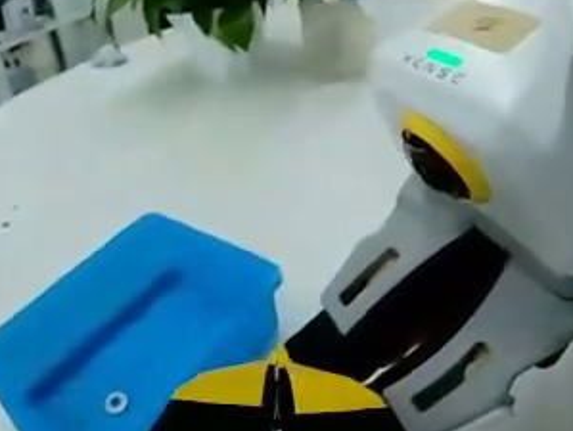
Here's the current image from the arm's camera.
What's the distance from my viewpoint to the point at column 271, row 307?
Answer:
Roughly 24.0 cm.
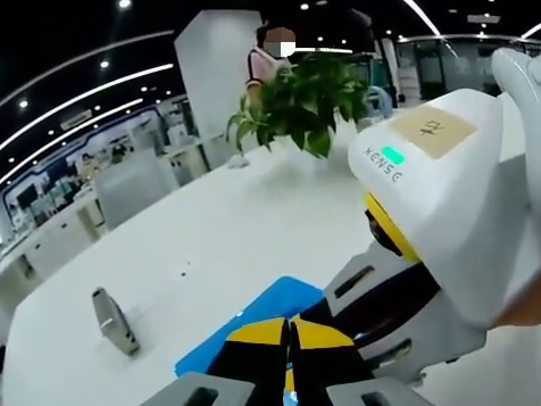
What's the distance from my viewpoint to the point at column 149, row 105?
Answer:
Roughly 416.5 cm.
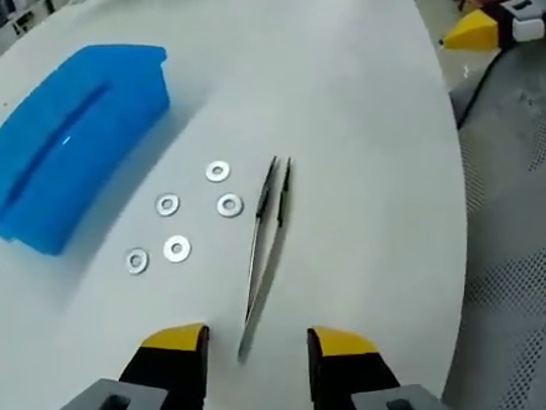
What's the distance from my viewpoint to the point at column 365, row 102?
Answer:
Roughly 20.9 cm.
